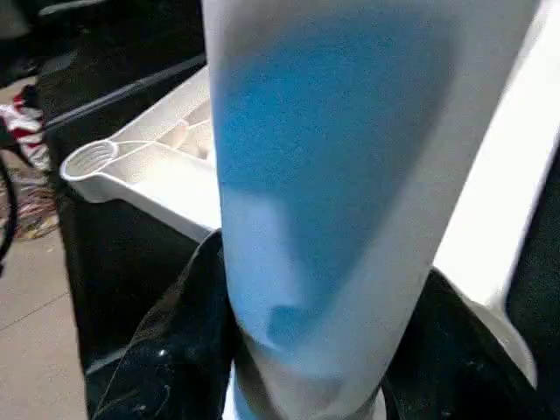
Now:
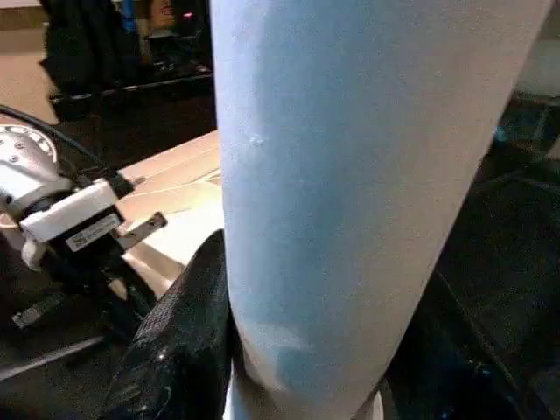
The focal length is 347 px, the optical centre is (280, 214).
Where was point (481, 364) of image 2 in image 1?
on the gripper
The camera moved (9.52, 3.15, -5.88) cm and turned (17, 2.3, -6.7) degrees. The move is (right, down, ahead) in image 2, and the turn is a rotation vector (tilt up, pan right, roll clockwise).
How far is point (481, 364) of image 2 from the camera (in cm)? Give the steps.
In image 1: it moves with the camera, so can't triangulate
Depth by eye ≈ 5.8 cm
